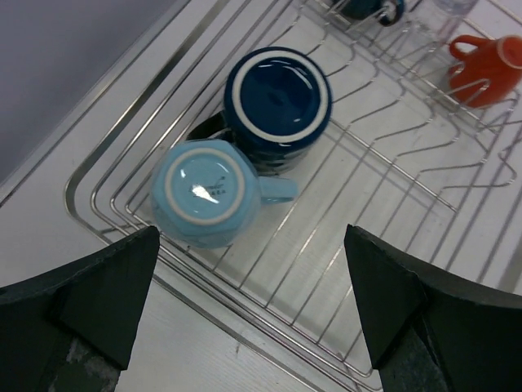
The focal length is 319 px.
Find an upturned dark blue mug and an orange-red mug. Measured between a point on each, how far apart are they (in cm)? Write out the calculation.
Upturned dark blue mug: at (277, 98), depth: about 23.3 cm
Orange-red mug: at (488, 68), depth: about 31.2 cm
Offset across the image: about 22.0 cm
Depth offset = 31.2 - 23.3 = 7.9 cm
Distance = sqrt(offset across the image^2 + depth offset^2) = sqrt(22.0^2 + 7.9^2) = 23.4 cm
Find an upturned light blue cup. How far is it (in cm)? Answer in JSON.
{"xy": [205, 192], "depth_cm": 19.1}
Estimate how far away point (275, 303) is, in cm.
32.0
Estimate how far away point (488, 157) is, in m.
0.379
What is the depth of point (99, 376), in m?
0.102
